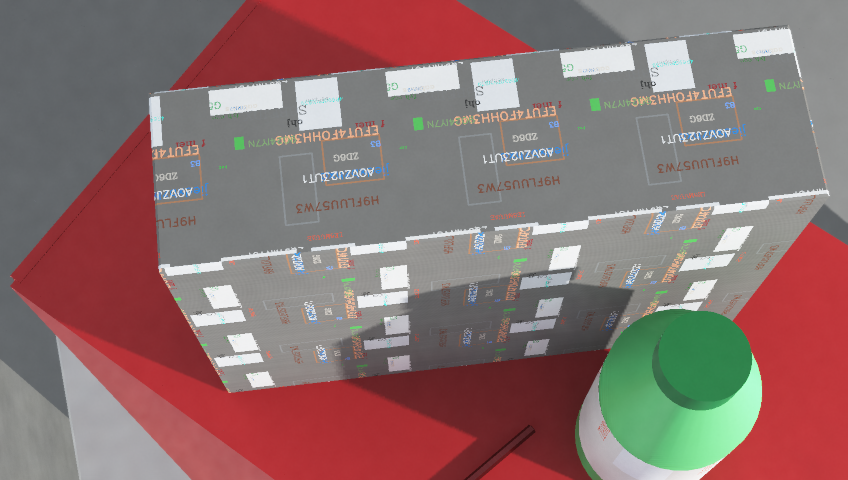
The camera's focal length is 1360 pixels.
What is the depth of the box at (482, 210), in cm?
42.0
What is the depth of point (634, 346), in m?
0.464
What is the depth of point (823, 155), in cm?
182.2
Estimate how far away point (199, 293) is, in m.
0.435
